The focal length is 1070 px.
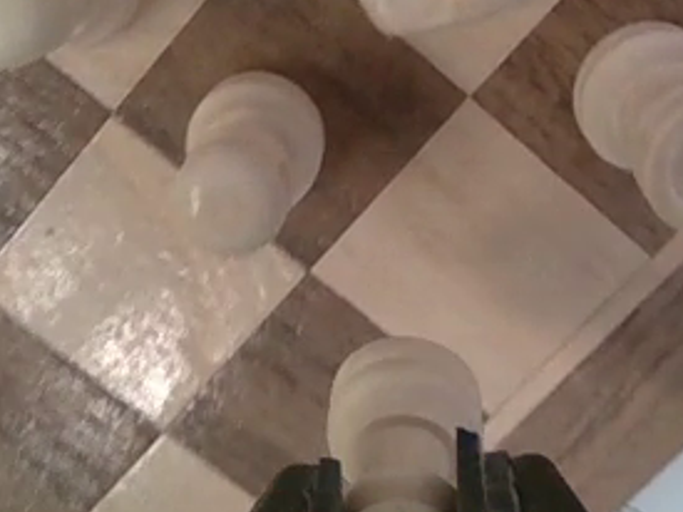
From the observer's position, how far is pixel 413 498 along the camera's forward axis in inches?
3.54

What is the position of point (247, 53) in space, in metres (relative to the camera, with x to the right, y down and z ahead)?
(-0.011, -0.024, 0.125)

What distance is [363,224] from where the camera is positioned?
13.2 centimetres

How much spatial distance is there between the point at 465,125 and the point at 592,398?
0.040 metres

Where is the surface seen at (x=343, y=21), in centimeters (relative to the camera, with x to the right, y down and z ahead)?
(0.0, -2.7, 12.2)

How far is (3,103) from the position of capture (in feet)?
0.421

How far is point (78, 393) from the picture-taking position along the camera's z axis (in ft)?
0.467

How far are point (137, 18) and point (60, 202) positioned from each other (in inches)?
0.99

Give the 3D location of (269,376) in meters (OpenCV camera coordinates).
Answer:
(-0.009, 0.015, 0.140)

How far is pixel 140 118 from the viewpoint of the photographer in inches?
5.04

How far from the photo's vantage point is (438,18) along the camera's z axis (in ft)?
0.281

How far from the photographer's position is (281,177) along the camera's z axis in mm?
107

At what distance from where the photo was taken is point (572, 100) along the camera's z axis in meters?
0.125

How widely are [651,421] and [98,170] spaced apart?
7.7 cm

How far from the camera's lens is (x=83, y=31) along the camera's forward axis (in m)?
0.115

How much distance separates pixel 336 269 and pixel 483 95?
0.093 feet
